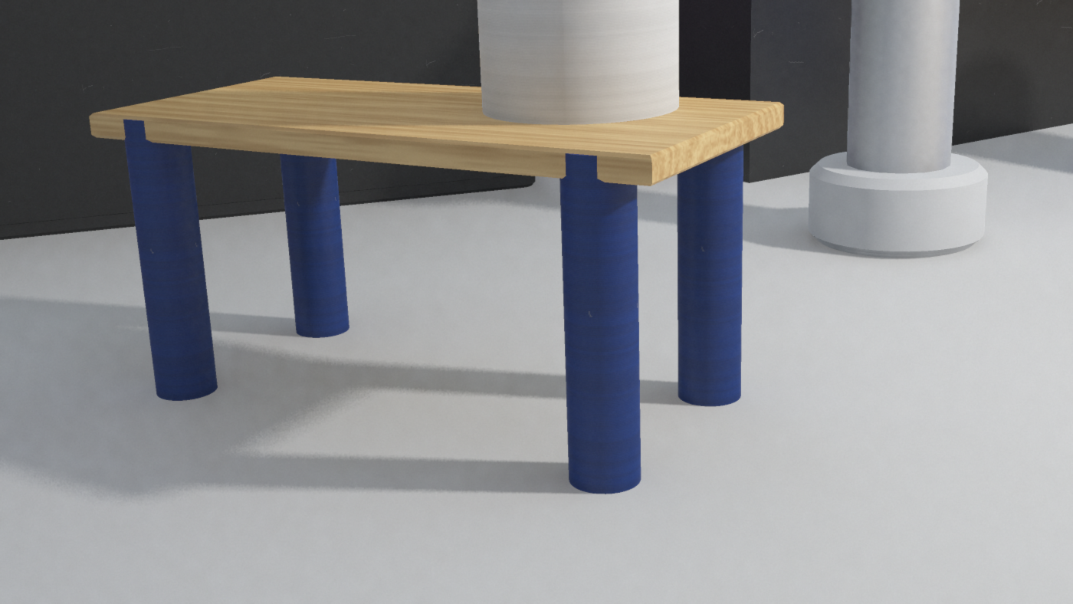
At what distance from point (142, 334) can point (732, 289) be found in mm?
238

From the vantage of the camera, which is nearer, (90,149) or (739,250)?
(739,250)

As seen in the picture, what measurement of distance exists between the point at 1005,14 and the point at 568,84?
53.8 cm

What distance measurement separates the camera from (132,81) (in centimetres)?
66.4

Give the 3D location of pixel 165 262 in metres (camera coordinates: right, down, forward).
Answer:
(-0.121, -0.013, 0.439)

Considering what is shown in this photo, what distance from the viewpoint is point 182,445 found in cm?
41.6

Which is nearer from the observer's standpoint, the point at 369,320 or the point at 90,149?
the point at 369,320

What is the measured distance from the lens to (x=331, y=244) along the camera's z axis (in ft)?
1.656

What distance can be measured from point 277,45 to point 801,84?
0.941ft

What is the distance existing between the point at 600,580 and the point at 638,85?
0.143m

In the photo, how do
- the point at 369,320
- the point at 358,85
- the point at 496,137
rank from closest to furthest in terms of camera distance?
the point at 496,137 < the point at 358,85 < the point at 369,320

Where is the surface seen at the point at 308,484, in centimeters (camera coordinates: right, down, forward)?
(-6.5, 5.2, 38.5)

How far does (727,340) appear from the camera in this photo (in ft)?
1.398

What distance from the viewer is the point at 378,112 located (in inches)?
16.47

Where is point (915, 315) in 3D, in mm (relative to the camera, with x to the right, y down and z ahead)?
(144, 5, 513)

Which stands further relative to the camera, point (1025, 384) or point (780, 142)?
point (780, 142)

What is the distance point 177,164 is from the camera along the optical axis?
17.03 inches

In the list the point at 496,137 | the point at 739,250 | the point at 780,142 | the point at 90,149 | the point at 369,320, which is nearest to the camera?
the point at 496,137

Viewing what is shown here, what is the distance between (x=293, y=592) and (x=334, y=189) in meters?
0.210

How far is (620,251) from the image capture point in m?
0.353

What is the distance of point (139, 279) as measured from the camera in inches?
23.64

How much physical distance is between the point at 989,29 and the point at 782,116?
1.544 feet

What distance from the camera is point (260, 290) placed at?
0.577 meters
